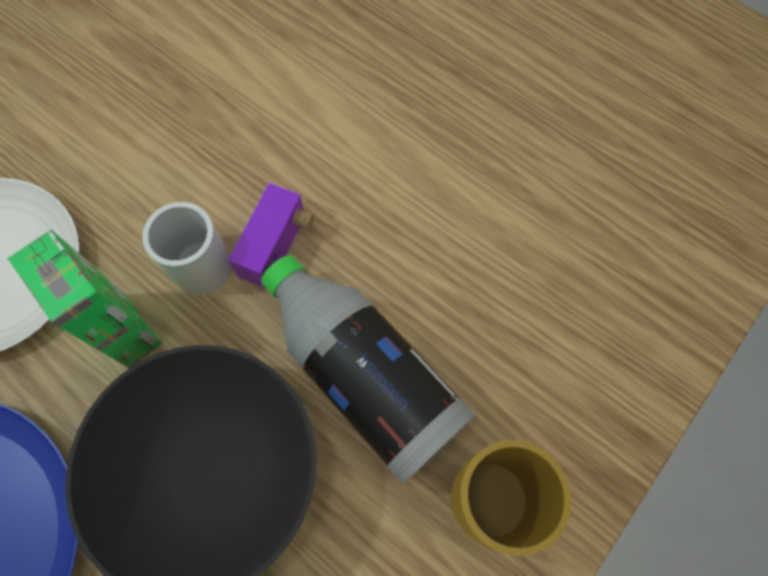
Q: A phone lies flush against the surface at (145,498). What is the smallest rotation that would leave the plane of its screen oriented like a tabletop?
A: 38°.
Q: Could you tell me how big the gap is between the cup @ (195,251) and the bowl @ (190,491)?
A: 2.1 inches.
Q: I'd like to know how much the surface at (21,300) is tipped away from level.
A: 0°.
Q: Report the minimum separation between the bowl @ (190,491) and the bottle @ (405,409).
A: 0.7 inches.
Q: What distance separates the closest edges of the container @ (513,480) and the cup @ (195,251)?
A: 8.6 inches.
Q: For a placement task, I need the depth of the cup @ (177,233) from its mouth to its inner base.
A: 2.4 inches.
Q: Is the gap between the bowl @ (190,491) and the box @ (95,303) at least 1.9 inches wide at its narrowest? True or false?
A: False.
